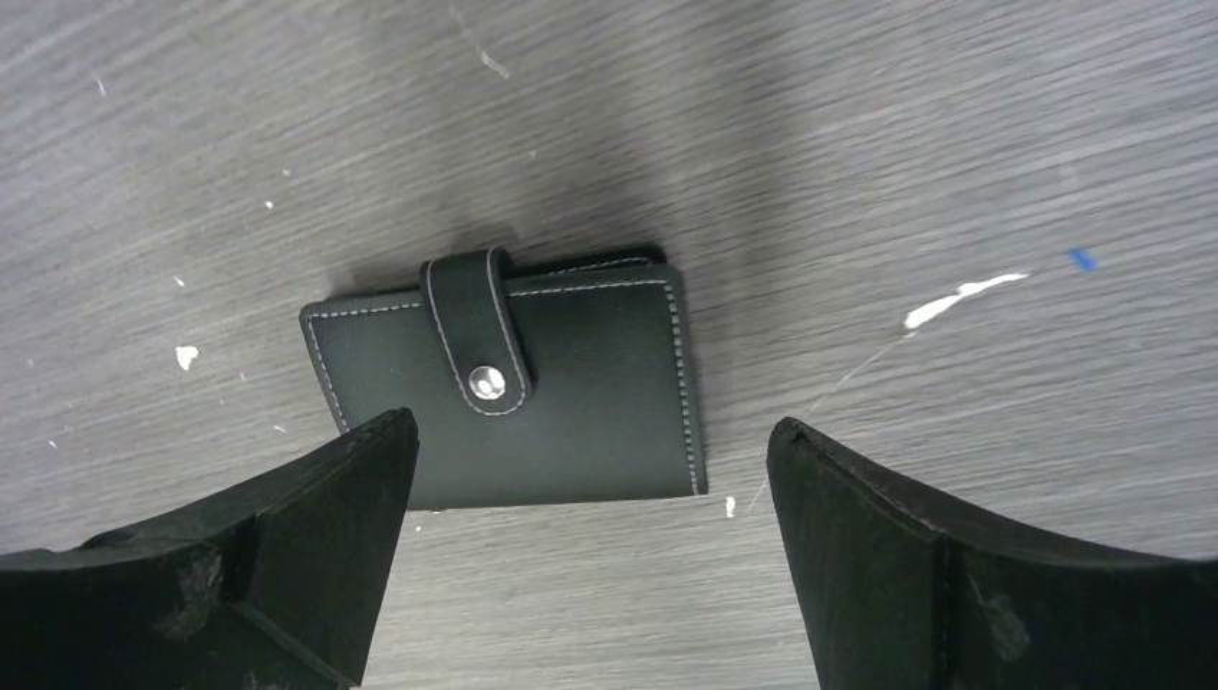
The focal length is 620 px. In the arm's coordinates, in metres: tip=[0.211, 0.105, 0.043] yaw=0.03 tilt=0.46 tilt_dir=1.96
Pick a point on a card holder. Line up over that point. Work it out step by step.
Card holder: at (535, 358)
Spot straight below the gripper: (600, 395)
Error right in the image ≈ -0.018 m
Error up in the image ≈ 0.010 m
Image right, in the arm's axes = (cos(yaw), sin(yaw)) = (cos(0.03), sin(0.03)) = (1.000, 0.030)
Image up, in the arm's axes = (-sin(yaw), cos(yaw)) = (-0.030, 1.000)
Move = error right · image right + error up · image up = -0.018 · (1.000, 0.030) + 0.010 · (-0.030, 1.000) = (-0.018, 0.009) m
Target = tip + move = (0.211, 0.105) + (-0.018, 0.009) = (0.193, 0.114) m
Distance to move = √((-0.018)² + 0.009²) = 0.02012 m
Lined up before moving (within 0.02 m)? 0.02012 ≥ 0.02, so no
